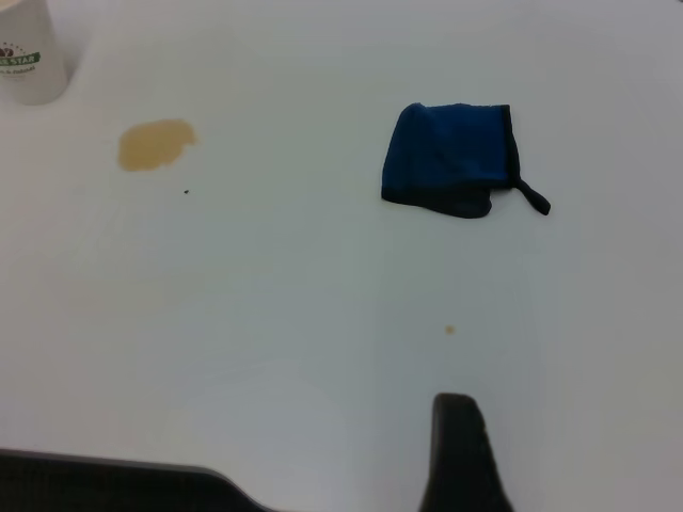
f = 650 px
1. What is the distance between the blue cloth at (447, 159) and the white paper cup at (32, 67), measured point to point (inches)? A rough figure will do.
16 inches
